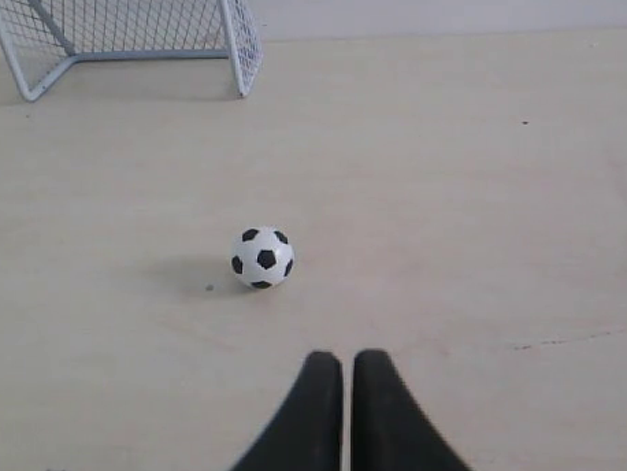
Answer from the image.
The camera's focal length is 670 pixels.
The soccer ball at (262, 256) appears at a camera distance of 0.374 m.
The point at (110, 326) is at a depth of 0.390 m.
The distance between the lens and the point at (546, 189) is 0.444 m.
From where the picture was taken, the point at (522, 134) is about 0.503 m away.
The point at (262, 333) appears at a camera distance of 0.371 m.
